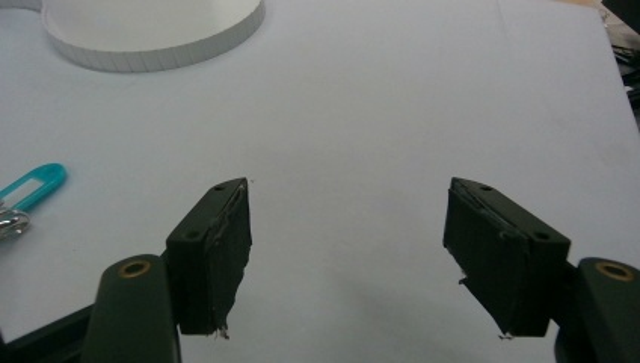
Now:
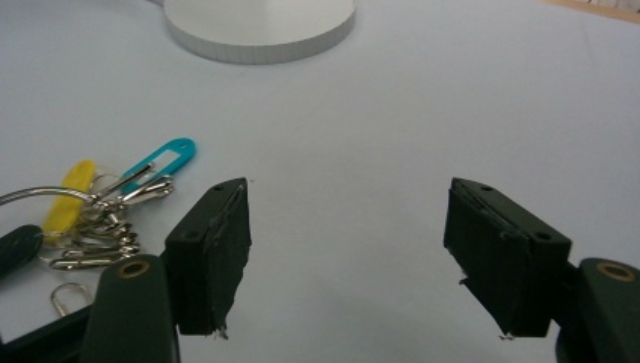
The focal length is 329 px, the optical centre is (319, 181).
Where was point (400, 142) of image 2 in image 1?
[303, 143]
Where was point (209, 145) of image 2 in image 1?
[83, 169]
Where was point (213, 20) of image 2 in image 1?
[98, 26]
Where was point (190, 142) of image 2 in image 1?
[61, 168]
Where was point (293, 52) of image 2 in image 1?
[189, 54]
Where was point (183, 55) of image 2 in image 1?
[65, 68]
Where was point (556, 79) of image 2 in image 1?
[470, 59]
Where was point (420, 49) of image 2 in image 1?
[331, 39]
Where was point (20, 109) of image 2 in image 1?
out of view
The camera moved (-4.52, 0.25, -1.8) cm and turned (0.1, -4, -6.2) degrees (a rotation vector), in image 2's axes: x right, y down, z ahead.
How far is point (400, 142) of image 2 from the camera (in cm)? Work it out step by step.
Same point in image 1: (303, 143)
Lens distortion: small
With the camera's turn undone = (303, 143) rotated by (-0.1, 4, 6.2) degrees = (330, 143)
Parallax in x = 330 - 400 = -70 px
Pixels from centre = 330 - 319 = 11 px
Depth = (focal length * move right - pixels from centre * move ahead) / parallax = (329 * (-4.52) - 11 * (-1.8)) / (-70) = (-1487.08 - (-19.8)) / (-70) = -1467.28 / (-70) = 21.0 cm
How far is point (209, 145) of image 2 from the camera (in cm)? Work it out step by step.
Same point in image 1: (83, 169)
Lens distortion: small
With the camera's turn undone = (83, 169) rotated by (-0.1, 4, 6.2) degrees = (119, 147)
Parallax in x = 119 - 209 = -90 px
Pixels from centre = 119 - 319 = -200 px
Depth = (focal length * move right - pixels from centre * move ahead) / parallax = (329 * (-4.52) - (-200) * (-1.8)) / (-90) = (-1487.08 - 360) / (-90) = -1847.08 / (-90) = 20.5 cm
